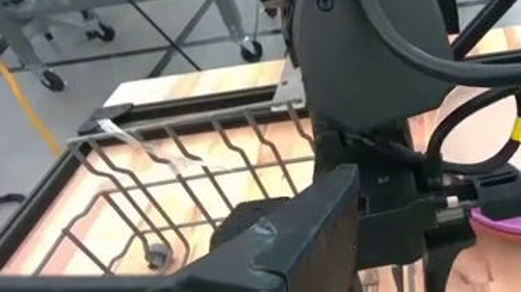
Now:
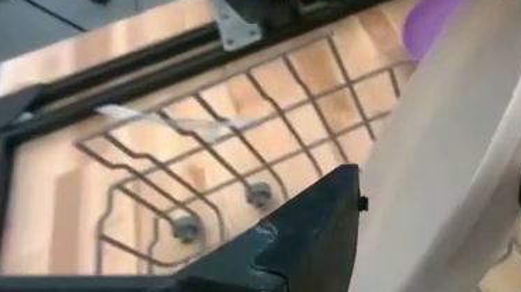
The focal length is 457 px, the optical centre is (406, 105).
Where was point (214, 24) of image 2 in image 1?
[275, 87]
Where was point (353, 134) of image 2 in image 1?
hidden
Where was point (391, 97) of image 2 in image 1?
hidden
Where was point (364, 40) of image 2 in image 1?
hidden
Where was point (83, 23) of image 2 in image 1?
hidden
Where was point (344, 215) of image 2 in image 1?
on the gripper
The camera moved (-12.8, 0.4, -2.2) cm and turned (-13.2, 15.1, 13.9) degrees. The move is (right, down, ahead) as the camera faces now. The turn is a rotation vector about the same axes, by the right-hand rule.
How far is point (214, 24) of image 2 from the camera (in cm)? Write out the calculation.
Same point in image 1: (275, 87)
Lens distortion: small
Without the rotation = (275, 87) rotated by (13.2, -15.1, -13.9) degrees = (110, 24)
Parallax in x = 110 - 214 = -104 px
Pixels from centre = 110 - 406 = -296 px
Depth = (focal length · move right - pixels from centre · move ahead) / parallax = (457 · (-12.8) - (-296) · (-2.2)) / (-104) = (-5849.6 - 651.2) / (-104) = -6500.8 / (-104) = 62.5 cm
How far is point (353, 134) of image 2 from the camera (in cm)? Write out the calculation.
Same point in image 1: hidden, so can't triangulate
Estimated depth ≈ 51.3 cm
